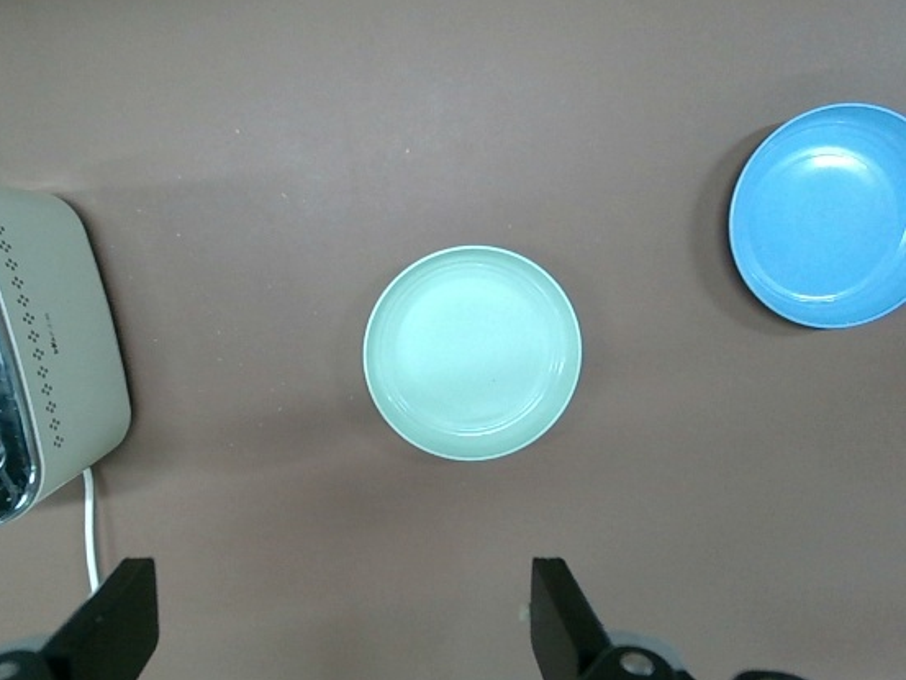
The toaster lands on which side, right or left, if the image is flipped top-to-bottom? Left.
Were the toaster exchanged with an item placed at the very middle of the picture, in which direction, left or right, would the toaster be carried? Right.
